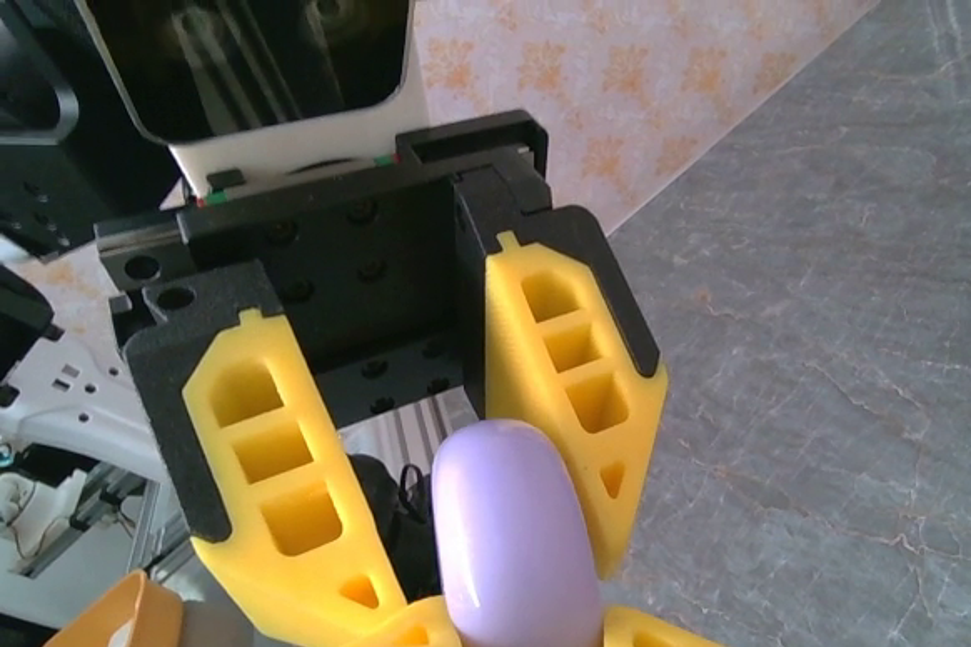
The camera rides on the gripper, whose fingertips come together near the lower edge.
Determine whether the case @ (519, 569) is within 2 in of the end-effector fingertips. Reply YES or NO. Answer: YES
